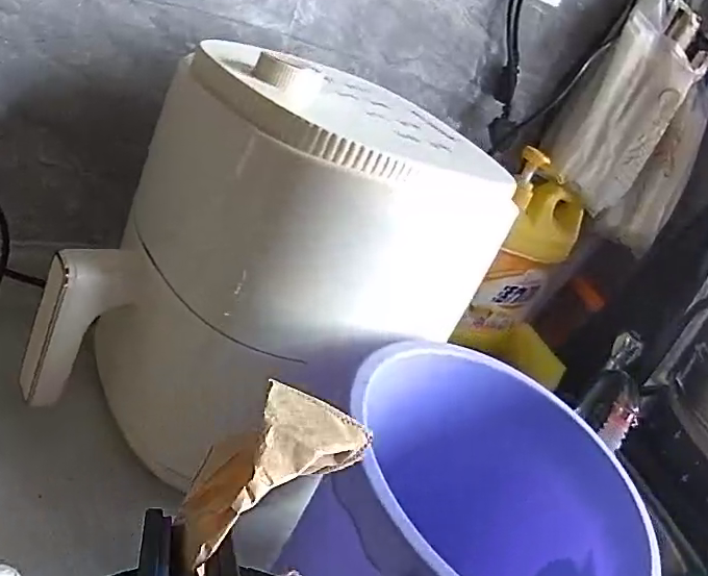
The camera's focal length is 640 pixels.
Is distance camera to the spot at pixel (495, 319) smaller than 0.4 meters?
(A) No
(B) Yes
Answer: (A)
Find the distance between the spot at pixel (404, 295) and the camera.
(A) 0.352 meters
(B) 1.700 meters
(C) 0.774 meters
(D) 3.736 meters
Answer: (A)
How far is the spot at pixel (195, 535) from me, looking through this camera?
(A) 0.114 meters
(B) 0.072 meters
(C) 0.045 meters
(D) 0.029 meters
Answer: (A)
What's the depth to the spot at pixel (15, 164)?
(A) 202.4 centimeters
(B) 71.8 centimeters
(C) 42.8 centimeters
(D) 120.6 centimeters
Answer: (C)
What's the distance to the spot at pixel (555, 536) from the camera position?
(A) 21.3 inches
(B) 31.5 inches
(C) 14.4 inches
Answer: (C)
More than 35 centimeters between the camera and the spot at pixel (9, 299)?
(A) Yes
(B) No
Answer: (A)
